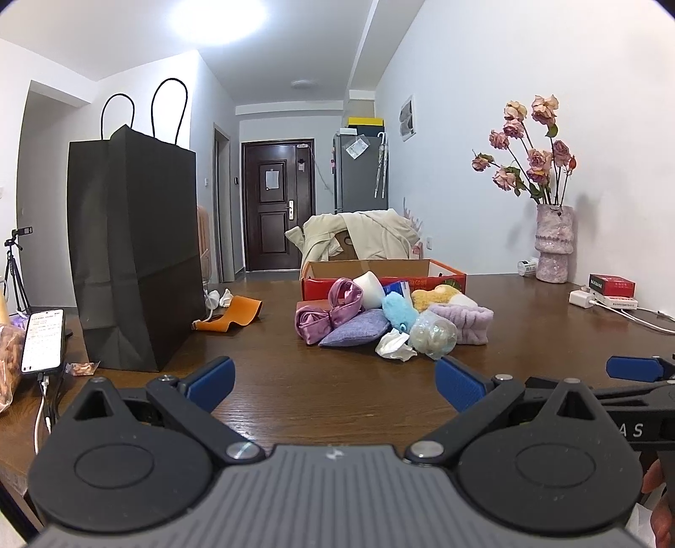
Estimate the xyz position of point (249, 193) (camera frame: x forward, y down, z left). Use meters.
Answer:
(4.687, -1.380, 1.379)

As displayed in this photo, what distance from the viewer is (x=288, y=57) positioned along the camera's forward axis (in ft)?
9.069

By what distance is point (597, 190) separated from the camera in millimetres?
647

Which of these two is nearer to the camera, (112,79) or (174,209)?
(174,209)

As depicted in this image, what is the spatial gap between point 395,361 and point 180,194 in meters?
0.424

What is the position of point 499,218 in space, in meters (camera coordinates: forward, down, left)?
(1.232, -0.274, -0.710)

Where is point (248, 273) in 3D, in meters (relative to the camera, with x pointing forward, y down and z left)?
(4.770, -0.124, 1.377)

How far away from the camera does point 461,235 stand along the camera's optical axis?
1627 millimetres

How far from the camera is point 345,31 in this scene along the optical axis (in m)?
2.245

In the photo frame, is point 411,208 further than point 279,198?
No

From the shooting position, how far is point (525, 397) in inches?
3.25

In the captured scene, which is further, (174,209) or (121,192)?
(174,209)

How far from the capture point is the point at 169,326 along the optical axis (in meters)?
0.411

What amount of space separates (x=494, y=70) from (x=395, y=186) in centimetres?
187.8

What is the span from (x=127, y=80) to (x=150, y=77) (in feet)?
1.020

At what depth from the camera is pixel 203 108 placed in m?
2.799

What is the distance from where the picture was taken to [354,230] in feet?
4.565

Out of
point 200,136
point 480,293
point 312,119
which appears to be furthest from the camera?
point 312,119

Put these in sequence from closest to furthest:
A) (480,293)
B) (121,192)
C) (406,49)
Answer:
(121,192) < (480,293) < (406,49)

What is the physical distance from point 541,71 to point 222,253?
4014 mm

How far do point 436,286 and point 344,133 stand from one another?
2.907 meters

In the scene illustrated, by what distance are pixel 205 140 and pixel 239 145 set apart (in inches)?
64.26

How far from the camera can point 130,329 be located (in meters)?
0.344
